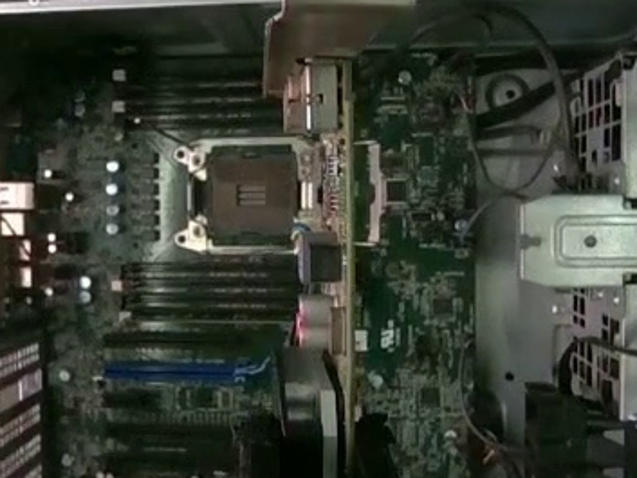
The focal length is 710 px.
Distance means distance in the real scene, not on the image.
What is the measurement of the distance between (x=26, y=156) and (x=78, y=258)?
78 millimetres

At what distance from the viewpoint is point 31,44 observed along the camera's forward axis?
1.387 feet

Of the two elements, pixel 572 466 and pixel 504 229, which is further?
pixel 504 229

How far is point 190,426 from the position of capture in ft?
1.549

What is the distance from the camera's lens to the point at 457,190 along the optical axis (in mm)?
460

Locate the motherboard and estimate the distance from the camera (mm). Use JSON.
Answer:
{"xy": [415, 275], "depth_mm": 463}

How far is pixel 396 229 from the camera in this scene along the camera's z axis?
462 millimetres

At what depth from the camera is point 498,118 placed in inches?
18.44

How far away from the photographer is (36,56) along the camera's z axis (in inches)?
17.88

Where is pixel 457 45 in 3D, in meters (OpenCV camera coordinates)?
(0.087, -0.121, 0.448)

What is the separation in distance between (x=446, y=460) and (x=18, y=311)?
0.976 ft

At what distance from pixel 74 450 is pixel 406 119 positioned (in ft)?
1.033

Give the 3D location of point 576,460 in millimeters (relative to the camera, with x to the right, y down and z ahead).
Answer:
(138, 119, 389)

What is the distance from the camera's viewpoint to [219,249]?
1.528ft

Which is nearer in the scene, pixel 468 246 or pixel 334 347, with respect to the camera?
pixel 334 347

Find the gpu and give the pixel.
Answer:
[325,237]

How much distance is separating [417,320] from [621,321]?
0.126m

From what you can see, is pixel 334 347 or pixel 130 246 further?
pixel 130 246

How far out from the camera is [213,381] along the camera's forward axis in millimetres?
468
